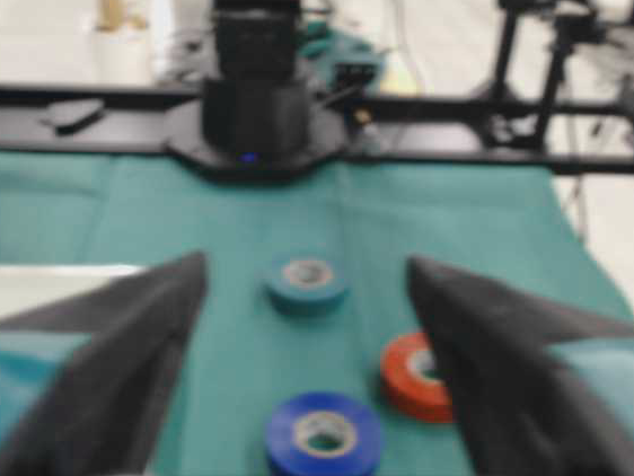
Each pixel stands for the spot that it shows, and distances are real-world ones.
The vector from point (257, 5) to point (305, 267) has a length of 28.2 centimeters.
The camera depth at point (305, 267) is 62.7 centimeters.
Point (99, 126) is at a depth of 87.6 centimeters.
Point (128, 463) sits 12.3 centimeters from the camera.
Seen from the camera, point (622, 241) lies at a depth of 77.4 centimeters.
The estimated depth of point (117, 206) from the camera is 71.4 centimeters.
